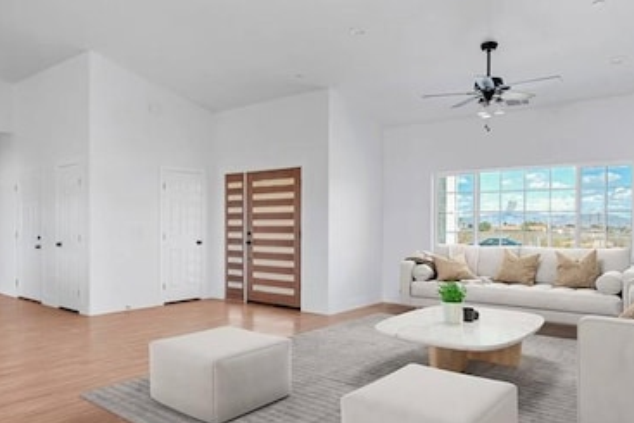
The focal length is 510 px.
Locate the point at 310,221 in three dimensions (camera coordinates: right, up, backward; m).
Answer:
(-0.13, -0.15, -6.89)

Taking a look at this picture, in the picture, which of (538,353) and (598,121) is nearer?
(538,353)

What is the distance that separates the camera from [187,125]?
761cm

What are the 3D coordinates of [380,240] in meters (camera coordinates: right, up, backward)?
(0.91, -0.46, -7.90)

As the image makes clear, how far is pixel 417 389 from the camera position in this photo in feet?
7.94

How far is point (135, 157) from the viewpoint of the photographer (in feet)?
22.5

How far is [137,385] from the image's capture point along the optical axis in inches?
137

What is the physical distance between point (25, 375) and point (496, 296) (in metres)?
4.92

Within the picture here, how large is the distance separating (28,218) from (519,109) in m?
7.22

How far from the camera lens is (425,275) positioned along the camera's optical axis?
658cm

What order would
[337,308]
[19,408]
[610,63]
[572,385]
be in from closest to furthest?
1. [19,408]
2. [572,385]
3. [610,63]
4. [337,308]

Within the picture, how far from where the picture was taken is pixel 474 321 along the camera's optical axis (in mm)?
4281

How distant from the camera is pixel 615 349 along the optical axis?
2.61 m

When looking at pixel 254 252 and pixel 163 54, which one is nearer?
pixel 163 54

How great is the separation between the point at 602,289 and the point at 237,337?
165 inches

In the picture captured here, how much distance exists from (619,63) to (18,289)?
850cm

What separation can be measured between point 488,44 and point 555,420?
3472mm

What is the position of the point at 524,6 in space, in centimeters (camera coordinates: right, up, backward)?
(169, 171, -464)

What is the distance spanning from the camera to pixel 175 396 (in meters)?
3.04

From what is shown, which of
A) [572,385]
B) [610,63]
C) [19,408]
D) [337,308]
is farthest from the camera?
[337,308]

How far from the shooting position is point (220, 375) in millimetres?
2902

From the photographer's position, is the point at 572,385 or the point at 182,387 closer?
the point at 182,387

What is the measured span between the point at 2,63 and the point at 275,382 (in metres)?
6.30
